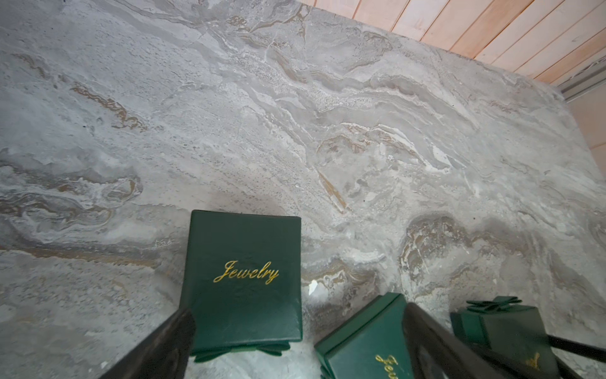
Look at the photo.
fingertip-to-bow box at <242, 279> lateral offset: left by 3.8 cm
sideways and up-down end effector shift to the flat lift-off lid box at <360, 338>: right by 4.8 cm / down by 7.5 cm
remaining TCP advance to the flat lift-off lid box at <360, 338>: 3.5 cm
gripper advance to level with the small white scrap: 7.7 cm
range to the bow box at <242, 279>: 14.9 cm
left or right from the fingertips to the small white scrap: right
